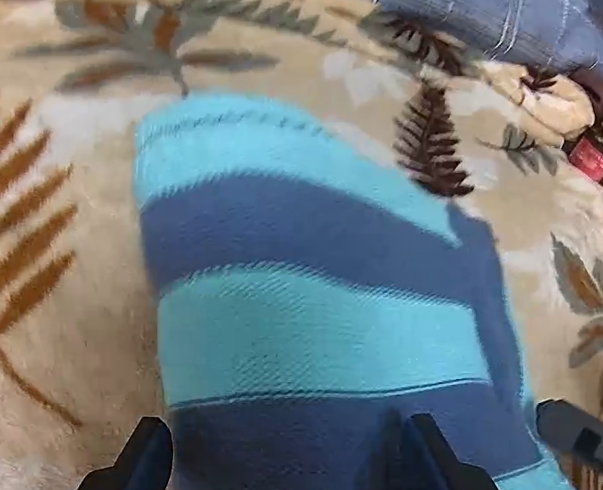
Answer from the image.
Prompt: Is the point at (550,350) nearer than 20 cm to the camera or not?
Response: No.

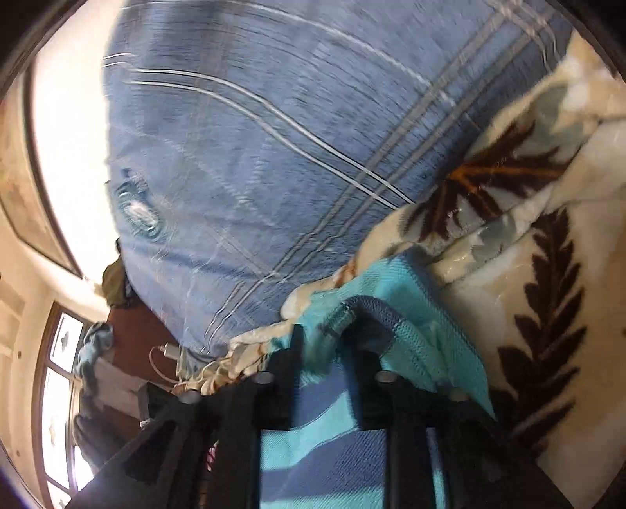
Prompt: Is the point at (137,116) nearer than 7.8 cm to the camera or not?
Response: No.

